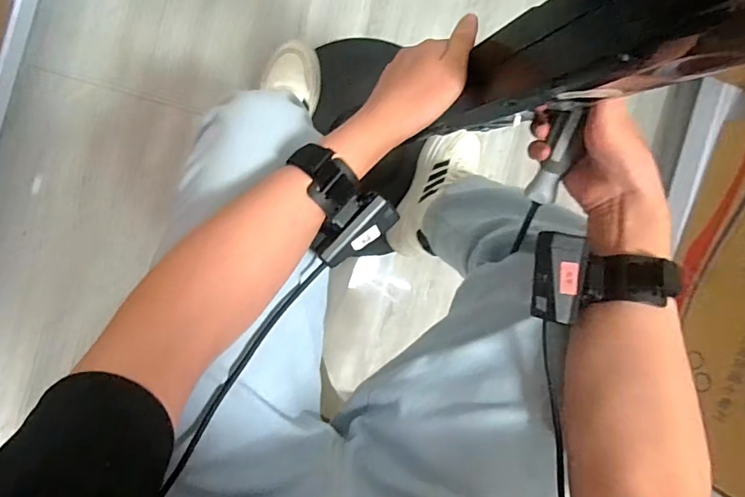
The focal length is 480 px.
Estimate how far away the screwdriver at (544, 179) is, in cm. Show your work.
Edges: (560, 109), (517, 251)
Physical size across the view ≈ 13.6 cm
Apparent size = √((560 - 517)² + (251 - 109)²) = 148 px
Depth = focal length × physical size / apparent size = 480 × 13.6 / 148 = 44.1 cm
